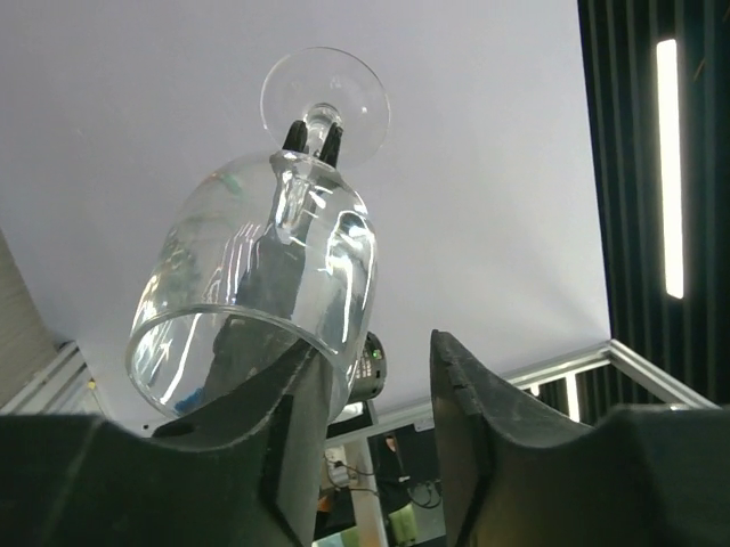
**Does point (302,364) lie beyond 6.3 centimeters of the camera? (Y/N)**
Y.

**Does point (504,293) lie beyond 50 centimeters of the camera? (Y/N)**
Y.

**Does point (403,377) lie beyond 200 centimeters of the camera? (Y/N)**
N.

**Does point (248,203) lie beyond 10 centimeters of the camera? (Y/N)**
Y.

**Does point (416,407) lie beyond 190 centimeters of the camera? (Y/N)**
N.

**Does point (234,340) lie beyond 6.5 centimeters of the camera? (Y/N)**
Y.

